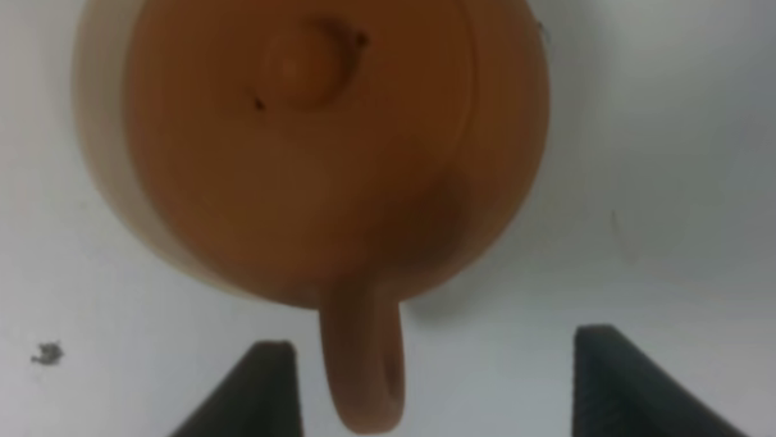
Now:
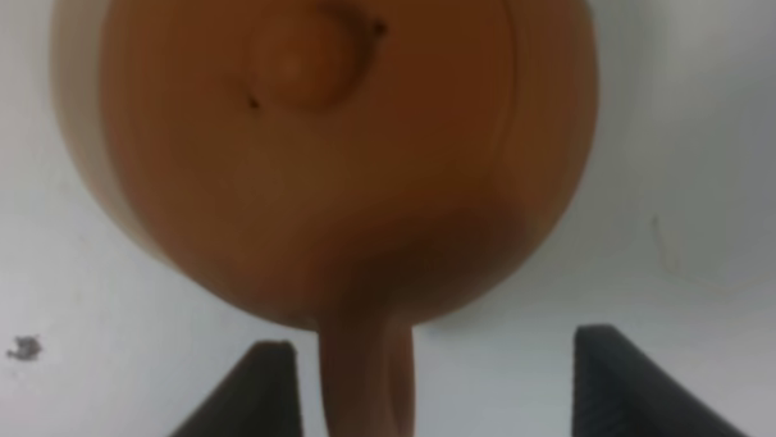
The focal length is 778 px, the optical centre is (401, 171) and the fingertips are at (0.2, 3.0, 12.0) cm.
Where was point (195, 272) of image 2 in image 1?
[206, 258]
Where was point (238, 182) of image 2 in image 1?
[246, 170]
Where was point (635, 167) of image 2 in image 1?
[592, 166]
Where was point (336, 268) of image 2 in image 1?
[333, 240]
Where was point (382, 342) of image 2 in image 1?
[373, 308]
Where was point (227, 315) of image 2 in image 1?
[231, 311]
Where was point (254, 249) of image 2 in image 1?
[260, 227]
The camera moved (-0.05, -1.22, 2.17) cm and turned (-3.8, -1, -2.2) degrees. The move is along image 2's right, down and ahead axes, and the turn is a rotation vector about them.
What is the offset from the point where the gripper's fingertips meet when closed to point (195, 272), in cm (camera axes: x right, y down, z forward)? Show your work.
In image 1: (206, 258)
Lens distortion: small
Without the rotation = (206, 258) rotated by (3.8, 1, 2.2) degrees = (219, 199)
Shift in y = 199 − 272 = -73 px
Pixels from centre = 199 − 171 = 28 px
Depth = (focal length × move down − pixels from centre × move ahead) ÷ shift = (778 × (-1.22) − 28 × 2.17) ÷ (-73) = (-949.16 − 60.76) ÷ (-73) = -1009.92 ÷ (-73) = 13.8 cm
Right of the camera = (x − centre x) × depth ÷ focal length = (195 − 401) × 13.8 ÷ 778 = -3.7 cm
Down from the camera = (y − centre y) × depth ÷ focal length = (272 − 171) × 13.8 ÷ 778 = 1.8 cm
Offset = (right, down, depth) − fingertips = (-3.7, 1.8, 13.8) − (0.2, 3.0, 12.0) = (-3.9, -1.2, 1.8) cm
Is that point where the fingertips would close? no
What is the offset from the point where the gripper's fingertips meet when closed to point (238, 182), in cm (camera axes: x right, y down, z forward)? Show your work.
In image 1: (246, 170)
Lens distortion: small
Without the rotation = (246, 170) rotated by (3.8, 1, 2.2) degrees = (261, 113)
Shift in y = 113 − 182 = -69 px
Pixels from centre = 113 − 171 = -58 px
Depth = (focal length × move down − pixels from centre × move ahead) ÷ shift = (778 × (-1.22) − (-58) × 2.17) ÷ (-69) = (-949.16 − (-125.86)) ÷ (-69) = -823.3 ÷ (-69) = 11.9 cm
Right of the camera = (x − centre x) × depth ÷ focal length = (238 − 401) × 11.9 ÷ 778 = -2.5 cm
Down from the camera = (y − centre y) × depth ÷ focal length = (182 − 171) × 11.9 ÷ 778 = 0.2 cm
Offset = (right, down, depth) − fingertips = (-2.5, 0.2, 11.9) − (0.2, 3.0, 12.0) = (-2.7, -2.8, -0.1) cm
Is that point where the fingertips would close? no
